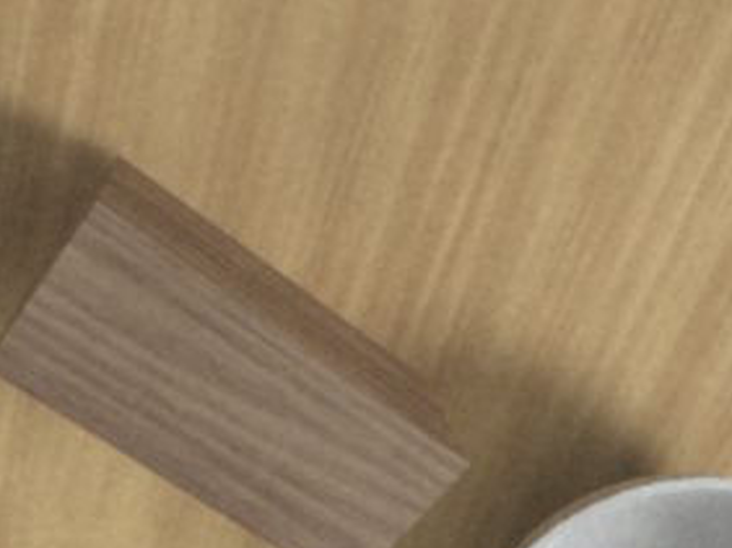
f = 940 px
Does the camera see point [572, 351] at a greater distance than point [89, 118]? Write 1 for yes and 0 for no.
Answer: 1
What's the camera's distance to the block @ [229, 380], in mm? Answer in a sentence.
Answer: The block @ [229, 380] sits 190 mm from the camera.
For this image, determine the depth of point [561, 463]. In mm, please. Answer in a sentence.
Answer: Point [561, 463] is at a depth of 264 mm.
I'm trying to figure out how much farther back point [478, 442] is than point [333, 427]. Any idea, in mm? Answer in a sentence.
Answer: Relative to the camera, point [478, 442] is deeper than point [333, 427] by 61 mm.
